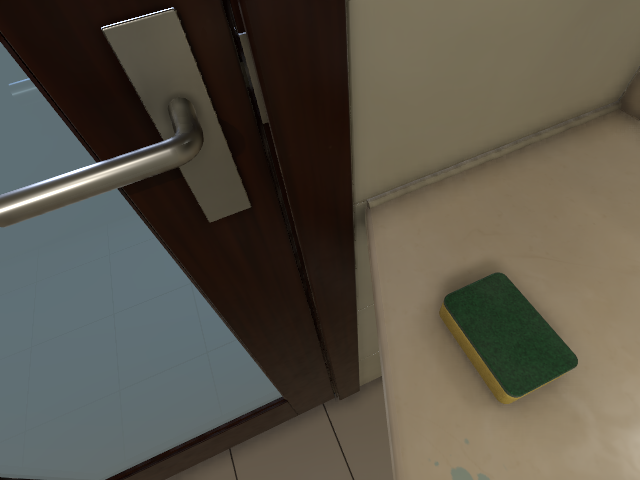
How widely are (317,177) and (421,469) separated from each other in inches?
10.31

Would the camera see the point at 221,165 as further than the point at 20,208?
Yes

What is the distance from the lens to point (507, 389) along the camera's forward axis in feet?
0.902

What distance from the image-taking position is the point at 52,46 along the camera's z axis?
20.6cm

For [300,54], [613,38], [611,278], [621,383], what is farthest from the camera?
[613,38]

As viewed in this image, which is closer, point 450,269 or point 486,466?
point 486,466

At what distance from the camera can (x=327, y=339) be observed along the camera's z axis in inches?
26.84

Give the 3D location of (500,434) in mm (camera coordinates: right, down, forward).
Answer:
(143, 154, 285)

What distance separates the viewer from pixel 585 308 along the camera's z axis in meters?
0.337

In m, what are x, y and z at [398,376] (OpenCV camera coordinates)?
(0.069, 0.121, 0.318)

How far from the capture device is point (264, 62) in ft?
0.816

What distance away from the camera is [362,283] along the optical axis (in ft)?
1.942

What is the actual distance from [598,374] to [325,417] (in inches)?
35.81

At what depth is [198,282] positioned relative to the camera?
0.419 m

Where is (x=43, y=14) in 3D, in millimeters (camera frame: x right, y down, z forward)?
(-149, -122, 195)

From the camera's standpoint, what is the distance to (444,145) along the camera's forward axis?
41.2cm

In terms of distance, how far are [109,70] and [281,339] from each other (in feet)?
1.622

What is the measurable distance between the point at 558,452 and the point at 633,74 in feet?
1.535

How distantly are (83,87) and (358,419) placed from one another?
108.3 centimetres

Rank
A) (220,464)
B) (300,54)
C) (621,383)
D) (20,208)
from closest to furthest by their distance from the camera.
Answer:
(20,208)
(300,54)
(621,383)
(220,464)

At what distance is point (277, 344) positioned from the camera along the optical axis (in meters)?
0.637

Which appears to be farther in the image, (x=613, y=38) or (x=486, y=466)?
(x=613, y=38)

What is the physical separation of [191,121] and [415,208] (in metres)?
0.278
